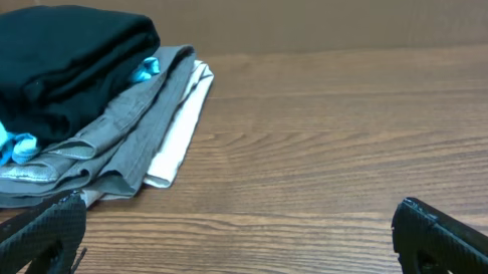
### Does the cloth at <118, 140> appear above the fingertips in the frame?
Yes.

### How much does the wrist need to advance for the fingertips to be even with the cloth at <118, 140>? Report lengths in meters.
I'd say 0.198 meters.

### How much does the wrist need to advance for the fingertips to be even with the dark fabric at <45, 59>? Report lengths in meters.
I'd say 0.229 meters.

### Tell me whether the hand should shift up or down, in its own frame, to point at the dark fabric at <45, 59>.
It's down in the gripper's frame.

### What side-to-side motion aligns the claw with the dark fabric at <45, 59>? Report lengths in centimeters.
From here, 19.3 centimeters left.

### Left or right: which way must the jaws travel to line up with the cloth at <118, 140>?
Left, as far as I can tell.

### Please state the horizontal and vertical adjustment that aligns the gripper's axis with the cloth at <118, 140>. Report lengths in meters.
Go 0.122 meters left and 0.110 meters down.

